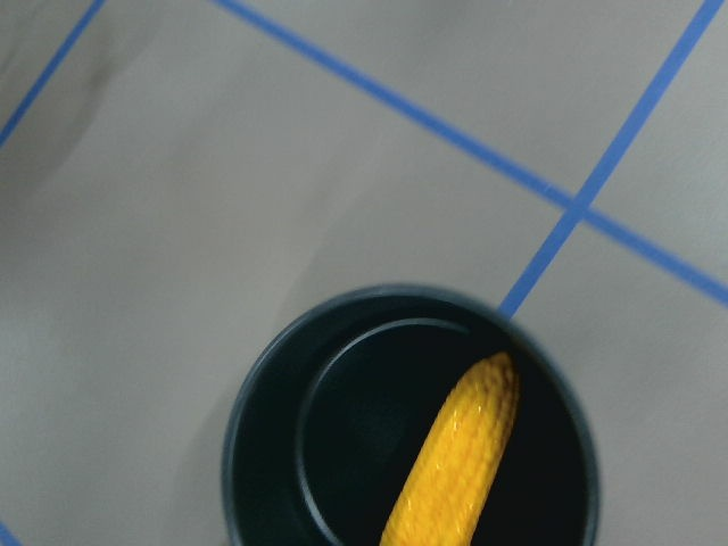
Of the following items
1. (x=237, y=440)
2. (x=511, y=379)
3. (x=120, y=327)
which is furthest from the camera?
(x=120, y=327)

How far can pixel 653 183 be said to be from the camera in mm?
315

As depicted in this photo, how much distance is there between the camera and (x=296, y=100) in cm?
37.4

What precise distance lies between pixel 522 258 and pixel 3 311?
38.2 cm

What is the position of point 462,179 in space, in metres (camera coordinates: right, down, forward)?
(0.064, -0.060, 0.340)

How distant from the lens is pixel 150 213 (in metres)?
0.384

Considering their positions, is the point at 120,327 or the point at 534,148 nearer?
the point at 534,148

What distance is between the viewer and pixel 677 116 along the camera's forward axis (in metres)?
0.318

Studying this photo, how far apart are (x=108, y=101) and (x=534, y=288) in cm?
34.6

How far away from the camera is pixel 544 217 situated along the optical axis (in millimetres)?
325

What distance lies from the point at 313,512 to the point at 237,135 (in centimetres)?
25.9

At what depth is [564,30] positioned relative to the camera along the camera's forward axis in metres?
0.341

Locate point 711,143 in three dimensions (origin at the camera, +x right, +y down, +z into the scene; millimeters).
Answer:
(207, -76, 311)

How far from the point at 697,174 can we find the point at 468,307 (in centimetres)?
17.9

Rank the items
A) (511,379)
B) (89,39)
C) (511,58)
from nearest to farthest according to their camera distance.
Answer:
(511,379)
(511,58)
(89,39)

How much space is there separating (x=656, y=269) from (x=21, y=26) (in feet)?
1.712

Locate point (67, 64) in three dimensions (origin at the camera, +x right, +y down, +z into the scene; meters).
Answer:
(-0.240, -0.167, 0.423)

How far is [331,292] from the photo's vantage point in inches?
13.63

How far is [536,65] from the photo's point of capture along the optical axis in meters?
0.341

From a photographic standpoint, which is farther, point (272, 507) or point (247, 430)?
point (272, 507)

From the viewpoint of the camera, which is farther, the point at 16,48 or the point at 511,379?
the point at 16,48

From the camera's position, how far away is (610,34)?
1.097 feet

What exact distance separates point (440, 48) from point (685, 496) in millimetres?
310
